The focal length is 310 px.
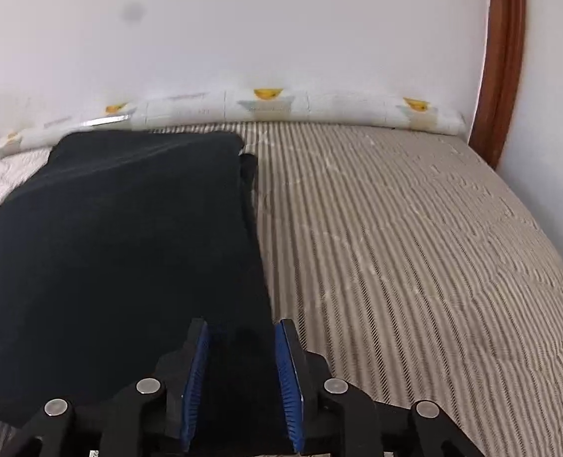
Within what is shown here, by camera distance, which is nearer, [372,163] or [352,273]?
[352,273]

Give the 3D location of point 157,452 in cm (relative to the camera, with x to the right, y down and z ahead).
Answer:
(-2.8, 5.5, 5.6)

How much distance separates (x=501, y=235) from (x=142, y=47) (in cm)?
56.6

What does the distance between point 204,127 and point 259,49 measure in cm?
15.6

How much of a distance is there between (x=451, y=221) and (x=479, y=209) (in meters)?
0.06

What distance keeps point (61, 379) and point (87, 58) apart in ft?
1.71

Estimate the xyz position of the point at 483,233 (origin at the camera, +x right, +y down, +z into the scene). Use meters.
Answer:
(0.218, 0.002, 0.277)

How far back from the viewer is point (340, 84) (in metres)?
0.47

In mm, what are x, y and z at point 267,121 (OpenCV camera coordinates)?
(-18, -166, 456)

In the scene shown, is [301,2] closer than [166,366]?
No

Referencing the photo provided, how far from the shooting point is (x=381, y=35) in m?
0.41

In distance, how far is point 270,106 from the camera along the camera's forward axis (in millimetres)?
440

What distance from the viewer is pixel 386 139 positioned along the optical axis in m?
0.43

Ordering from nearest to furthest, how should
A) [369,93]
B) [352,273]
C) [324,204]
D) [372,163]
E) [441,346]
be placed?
[441,346]
[352,273]
[324,204]
[372,163]
[369,93]

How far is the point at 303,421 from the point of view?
6.5 cm

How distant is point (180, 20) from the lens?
0.38 meters

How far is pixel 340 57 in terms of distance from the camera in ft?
1.45

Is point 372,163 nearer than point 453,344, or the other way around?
point 453,344

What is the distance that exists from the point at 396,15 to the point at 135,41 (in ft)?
1.39

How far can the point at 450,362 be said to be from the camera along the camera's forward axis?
173 millimetres

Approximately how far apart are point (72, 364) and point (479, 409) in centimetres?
23.9

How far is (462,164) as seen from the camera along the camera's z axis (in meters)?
0.40

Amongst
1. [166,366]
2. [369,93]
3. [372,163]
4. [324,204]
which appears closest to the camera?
[166,366]
